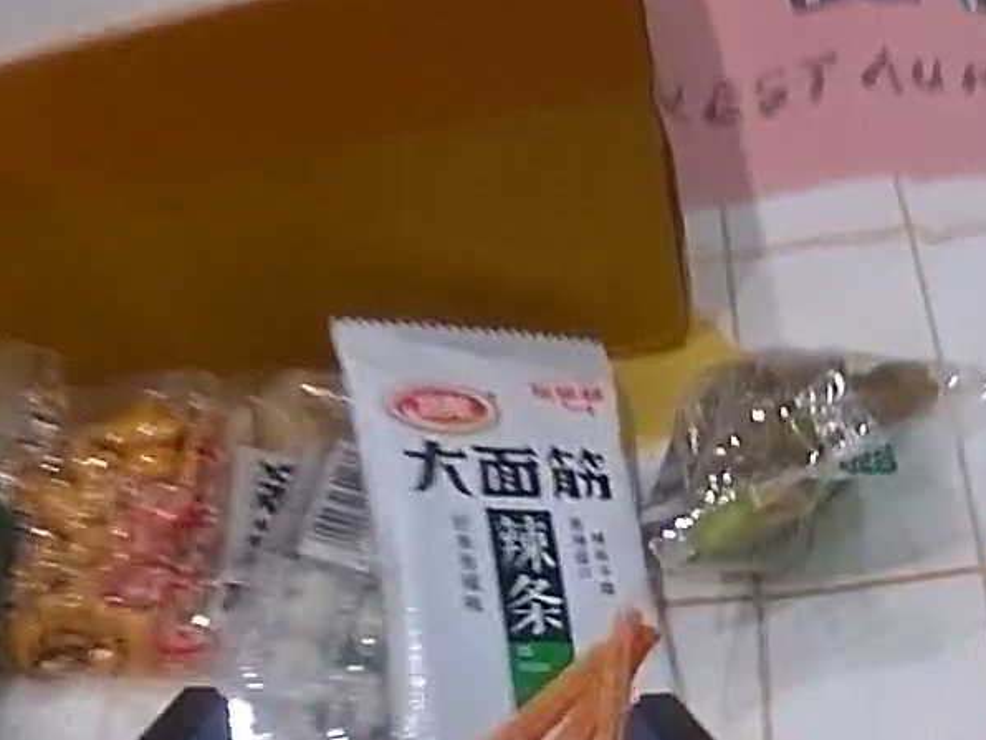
Question: Which of the brown-green pack seen at x=798, y=454 or the white spicy-strip packet seen at x=525, y=636 leaves more empty space between itself and the top of the image?
Answer: The white spicy-strip packet

Question: Using pixel coordinates with the origin at the top-left corner, does the white spicy-strip packet seen at x=525, y=636 have a smaller x value than the brown-green pack seen at x=798, y=454?
Answer: Yes

Question: Sweeping sideways from the photo's centre, which direction gets you to the edge without ever passing the brown-green pack seen at x=798, y=454, left or right?
Answer: Left

